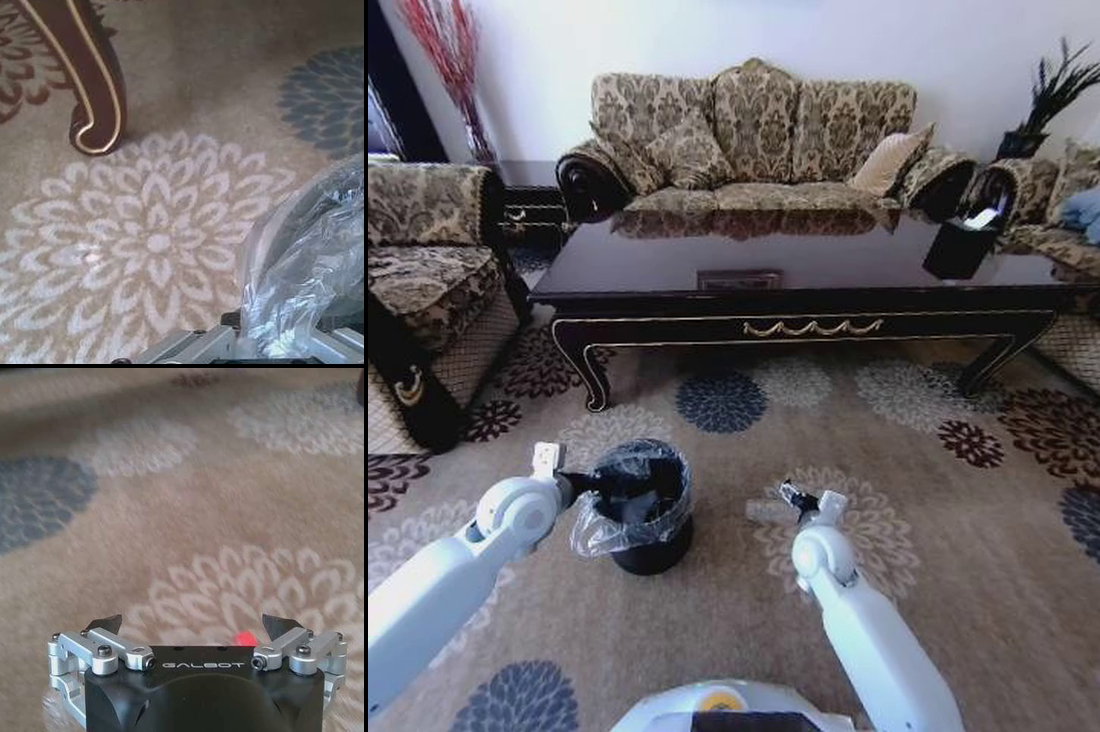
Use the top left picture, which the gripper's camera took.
From the viewpoint of this photo, point (297, 4) is 1046 mm away.
From the lens, the carved table leg at (82, 63) is about 633 mm away.
distance from point (78, 353) to the carved table leg at (82, 63) is roughly 372 mm
